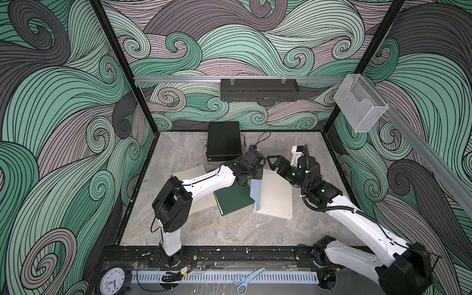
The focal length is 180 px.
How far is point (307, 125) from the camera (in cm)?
125.7
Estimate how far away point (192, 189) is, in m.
0.49
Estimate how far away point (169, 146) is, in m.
1.16
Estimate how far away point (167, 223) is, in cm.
46.8
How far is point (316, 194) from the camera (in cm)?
55.2
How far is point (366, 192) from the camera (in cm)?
90.7
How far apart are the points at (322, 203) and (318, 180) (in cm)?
7.7
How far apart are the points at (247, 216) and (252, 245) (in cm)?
12.5
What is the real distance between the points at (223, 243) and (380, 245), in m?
0.57
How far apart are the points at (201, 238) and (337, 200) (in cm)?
58.8
